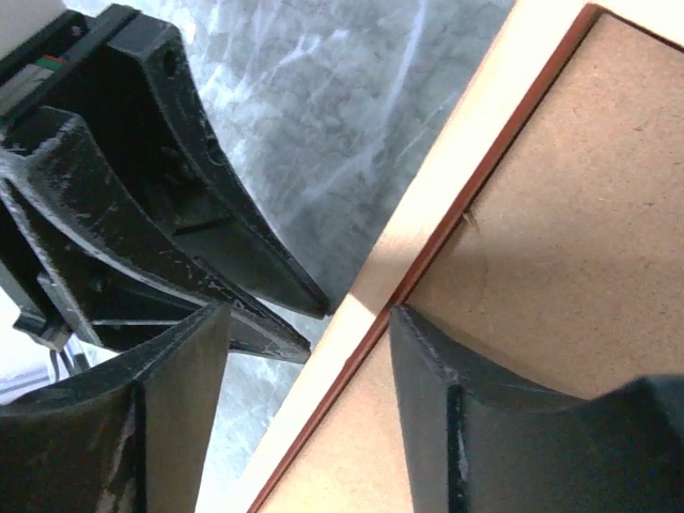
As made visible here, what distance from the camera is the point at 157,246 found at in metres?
0.137

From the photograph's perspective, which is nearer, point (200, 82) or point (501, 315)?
point (501, 315)

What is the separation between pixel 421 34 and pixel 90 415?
0.134m

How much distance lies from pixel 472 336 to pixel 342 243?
2.76 inches

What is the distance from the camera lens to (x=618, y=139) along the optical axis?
0.317ft

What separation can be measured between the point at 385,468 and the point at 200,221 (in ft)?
0.379

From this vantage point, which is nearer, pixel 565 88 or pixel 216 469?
pixel 565 88

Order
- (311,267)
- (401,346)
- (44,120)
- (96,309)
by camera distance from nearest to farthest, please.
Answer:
(44,120) < (401,346) < (96,309) < (311,267)

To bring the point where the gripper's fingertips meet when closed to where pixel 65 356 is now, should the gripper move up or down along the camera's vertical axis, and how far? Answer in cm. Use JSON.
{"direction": "down", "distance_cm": 11.1}

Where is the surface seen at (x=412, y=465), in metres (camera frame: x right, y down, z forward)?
(0.017, 0.052, 0.116)

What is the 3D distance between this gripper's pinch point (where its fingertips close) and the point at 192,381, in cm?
4.9

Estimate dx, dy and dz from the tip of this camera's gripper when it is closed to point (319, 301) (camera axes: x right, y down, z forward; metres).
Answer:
(0.001, 0.001, 0.041)

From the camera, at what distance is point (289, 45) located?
18.8cm

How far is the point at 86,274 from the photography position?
14.3cm

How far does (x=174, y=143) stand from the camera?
145 mm

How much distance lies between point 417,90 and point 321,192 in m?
0.060

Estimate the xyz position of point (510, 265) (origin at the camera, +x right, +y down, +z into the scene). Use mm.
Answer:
(43, 2, 121)

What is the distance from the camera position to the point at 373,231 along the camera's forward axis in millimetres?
172

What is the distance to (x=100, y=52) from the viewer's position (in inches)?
4.90

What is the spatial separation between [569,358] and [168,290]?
0.370 ft

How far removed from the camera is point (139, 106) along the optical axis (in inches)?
5.41

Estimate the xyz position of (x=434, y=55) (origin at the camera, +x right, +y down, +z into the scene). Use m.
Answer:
(0.028, -0.061, 0.141)

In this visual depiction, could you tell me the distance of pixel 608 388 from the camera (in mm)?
109

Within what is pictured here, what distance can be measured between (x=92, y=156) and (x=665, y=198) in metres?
0.129

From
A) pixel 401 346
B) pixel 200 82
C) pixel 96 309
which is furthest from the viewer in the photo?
pixel 200 82

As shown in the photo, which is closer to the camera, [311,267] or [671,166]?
[671,166]

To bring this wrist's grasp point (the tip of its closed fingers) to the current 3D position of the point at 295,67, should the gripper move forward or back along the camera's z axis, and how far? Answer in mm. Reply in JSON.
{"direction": "forward", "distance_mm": 39}
